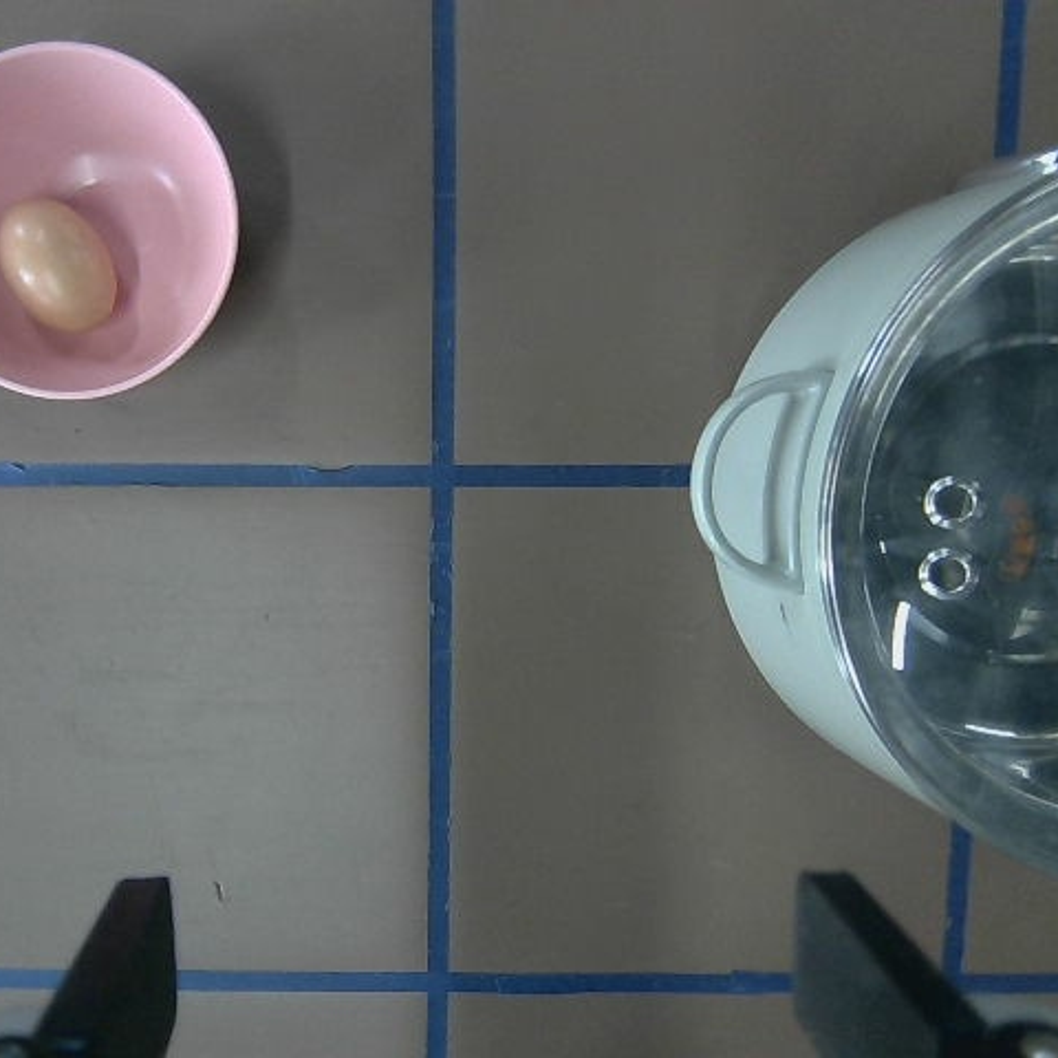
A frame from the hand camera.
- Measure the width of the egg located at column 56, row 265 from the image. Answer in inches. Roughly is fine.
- 2 in
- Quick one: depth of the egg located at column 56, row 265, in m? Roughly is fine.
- 0.41 m
